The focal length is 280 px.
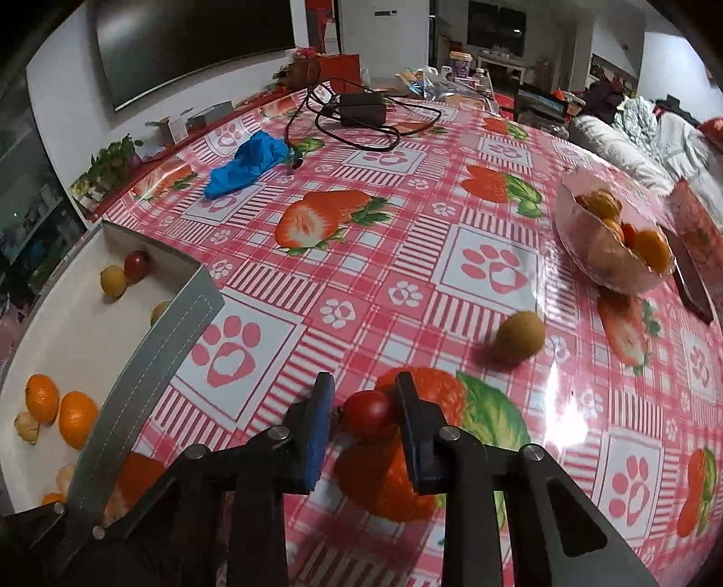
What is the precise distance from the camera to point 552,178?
257 mm

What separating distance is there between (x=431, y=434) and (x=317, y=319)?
9.1 cm

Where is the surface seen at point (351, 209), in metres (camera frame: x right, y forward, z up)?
(-0.010, 0.211, 0.078)

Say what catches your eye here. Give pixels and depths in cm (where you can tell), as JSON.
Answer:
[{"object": "brown round fruit", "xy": [520, 335], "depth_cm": 12.0}, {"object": "dark phone", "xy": [692, 280]}, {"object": "blue cloth", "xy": [249, 163], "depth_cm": 25.5}, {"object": "tray wall", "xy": [149, 389], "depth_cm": 11.5}]

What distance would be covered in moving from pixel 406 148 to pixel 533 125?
581 mm

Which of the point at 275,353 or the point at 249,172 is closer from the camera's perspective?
the point at 275,353

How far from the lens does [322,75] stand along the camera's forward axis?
5.423ft

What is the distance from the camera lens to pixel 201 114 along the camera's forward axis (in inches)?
49.57

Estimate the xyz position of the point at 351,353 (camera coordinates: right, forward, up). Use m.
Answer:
(-0.007, 0.139, -0.023)

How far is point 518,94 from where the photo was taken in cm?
57.3

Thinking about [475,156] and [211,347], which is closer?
[211,347]

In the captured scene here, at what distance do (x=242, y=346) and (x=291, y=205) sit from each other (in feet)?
0.43

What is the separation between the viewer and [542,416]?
0.371 feet

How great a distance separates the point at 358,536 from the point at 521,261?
7.56 inches

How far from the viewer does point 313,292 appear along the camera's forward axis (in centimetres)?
16.2

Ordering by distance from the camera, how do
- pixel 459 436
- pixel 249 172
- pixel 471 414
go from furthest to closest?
pixel 249 172 → pixel 471 414 → pixel 459 436

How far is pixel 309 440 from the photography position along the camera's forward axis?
0.08m

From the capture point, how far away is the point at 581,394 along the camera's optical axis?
0.381 ft
